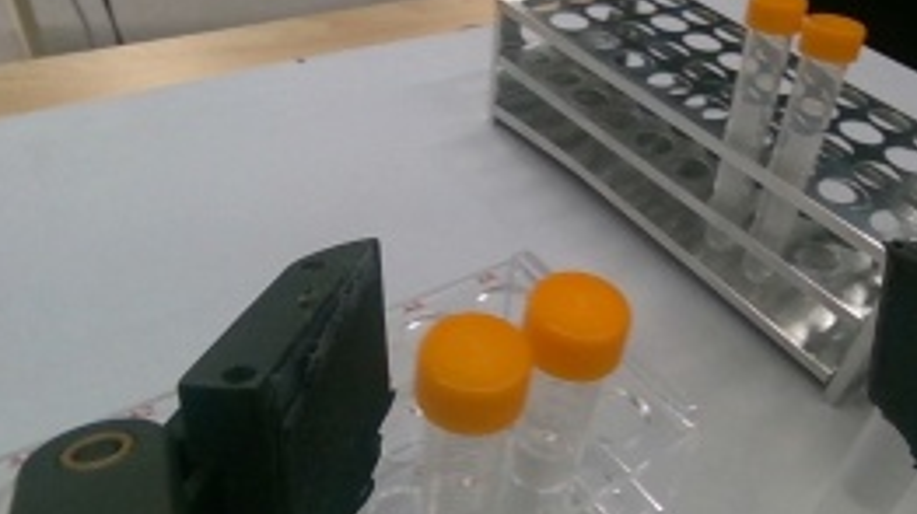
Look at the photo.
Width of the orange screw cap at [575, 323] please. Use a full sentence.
The real-world width of the orange screw cap at [575, 323] is close to 0.8 inches.

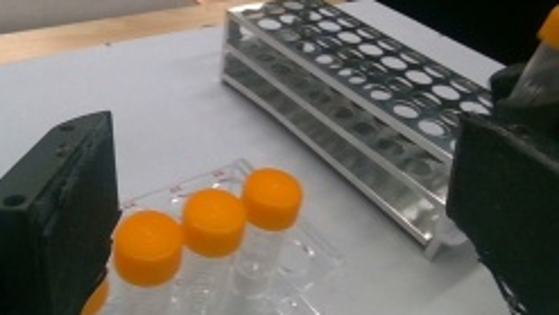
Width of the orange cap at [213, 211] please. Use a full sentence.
The real-world width of the orange cap at [213, 211] is close to 0.7 inches.

